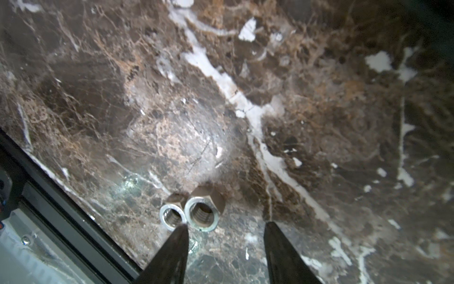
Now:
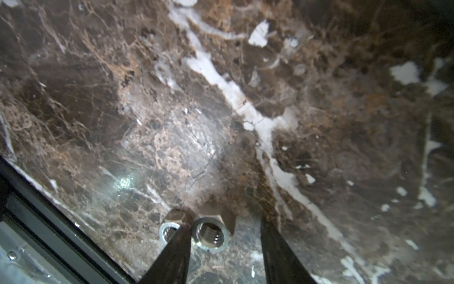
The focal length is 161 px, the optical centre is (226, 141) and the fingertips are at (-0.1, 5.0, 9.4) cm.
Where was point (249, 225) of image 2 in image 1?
[243, 208]
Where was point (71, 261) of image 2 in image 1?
[79, 246]
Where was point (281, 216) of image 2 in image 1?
[271, 199]
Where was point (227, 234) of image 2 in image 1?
[217, 214]
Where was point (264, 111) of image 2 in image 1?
[254, 99]
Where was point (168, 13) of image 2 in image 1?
[168, 13]
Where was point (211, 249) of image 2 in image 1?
[205, 230]
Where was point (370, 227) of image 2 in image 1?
[355, 207]
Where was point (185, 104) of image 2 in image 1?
[183, 95]
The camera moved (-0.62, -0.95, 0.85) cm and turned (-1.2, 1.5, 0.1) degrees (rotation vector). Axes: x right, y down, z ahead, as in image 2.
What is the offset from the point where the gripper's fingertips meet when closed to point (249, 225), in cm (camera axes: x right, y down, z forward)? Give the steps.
In image 1: (243, 208)
Lens distortion: small
With the camera's turn undone = (243, 208) rotated by (1.2, -1.5, -0.1) degrees = (239, 204)
Shift in y = 204 - 225 = -21 px
Pixels from centre = 204 - 141 = 63 px
Depth = (focal length * move down - pixels from centre * move ahead) / shift = (161 * (-0.95) - 63 * 0.85) / (-21) = (-152.95 - 53.55) / (-21) = -206.5 / (-21) = 9.8 cm
Right of the camera ≈ 1.4 cm
Down from the camera ≈ 4.8 cm
From the fingertips = (right, down, depth) - fingertips = (1.4, 4.8, 9.8) - (-0.1, 5.0, 9.4) = (1.5, -0.2, 0.4) cm
Is that point where the fingertips would close? yes
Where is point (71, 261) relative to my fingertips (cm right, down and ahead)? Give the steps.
In image 1: (79, 246)
Lens distortion: small
With the camera's turn undone = (79, 246) rotated by (1.2, -1.5, -0.1) degrees = (73, 244)
Shift in y = 244 - 261 = -17 px
Pixels from centre = 244 - 141 = 103 px
Depth = (focal length * move down - pixels from centre * move ahead) / shift = (161 * (-0.95) - 103 * 0.85) / (-17) = (-152.95 - 87.55) / (-17) = -240.5 / (-17) = 14.1 cm
Right of the camera ≈ -13.7 cm
Down from the camera ≈ 10.0 cm
From the fingertips = (right, down, depth) - fingertips = (-13.7, 10.0, 14.1) - (-0.1, 5.0, 9.4) = (-13.6, 5.0, 4.7) cm
Is that point where the fingertips would close? no
